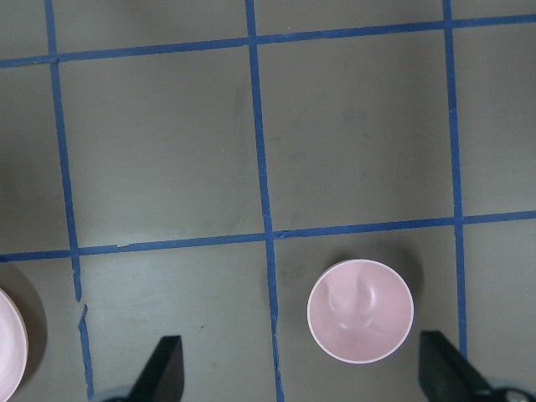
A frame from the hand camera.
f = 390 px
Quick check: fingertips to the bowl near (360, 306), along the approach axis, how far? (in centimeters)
approximately 31.6 centimeters
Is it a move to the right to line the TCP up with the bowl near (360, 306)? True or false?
true
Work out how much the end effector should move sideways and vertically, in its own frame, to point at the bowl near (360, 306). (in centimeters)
right 9.8 centimeters; down 10.5 centimeters
